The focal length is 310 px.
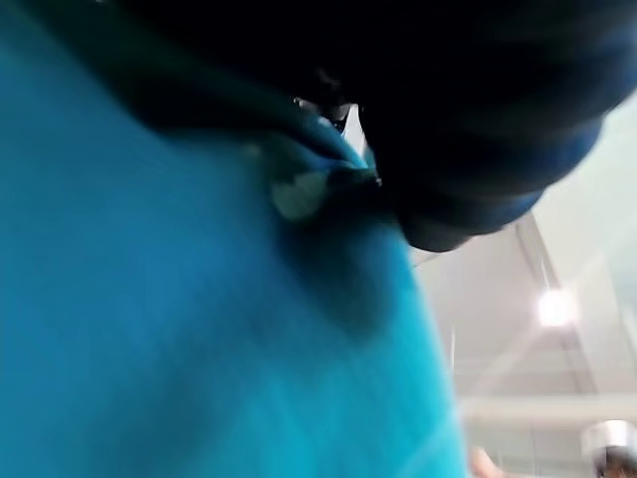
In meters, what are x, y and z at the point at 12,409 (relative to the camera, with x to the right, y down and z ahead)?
(-0.057, 0.028, 0.056)

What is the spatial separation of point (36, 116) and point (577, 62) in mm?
126

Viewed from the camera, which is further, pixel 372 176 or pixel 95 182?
pixel 372 176

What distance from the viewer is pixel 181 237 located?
80 millimetres

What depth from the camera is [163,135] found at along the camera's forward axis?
8.5cm

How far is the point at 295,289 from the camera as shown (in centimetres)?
9.3

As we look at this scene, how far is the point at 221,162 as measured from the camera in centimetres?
9.1

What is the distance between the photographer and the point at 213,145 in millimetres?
91

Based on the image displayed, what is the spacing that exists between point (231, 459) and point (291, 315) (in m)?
0.043

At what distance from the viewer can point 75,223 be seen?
0.289 ft

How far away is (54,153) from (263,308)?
6.6cm

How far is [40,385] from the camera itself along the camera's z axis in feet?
0.226

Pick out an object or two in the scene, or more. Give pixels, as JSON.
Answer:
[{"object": "teal cloth", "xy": [198, 349]}]

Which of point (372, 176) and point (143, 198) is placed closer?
point (143, 198)

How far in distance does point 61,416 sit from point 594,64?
14.7cm

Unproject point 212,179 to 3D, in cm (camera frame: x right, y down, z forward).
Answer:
(-3.2, -2.2, 8.8)

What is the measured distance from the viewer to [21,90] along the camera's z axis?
7.0 cm
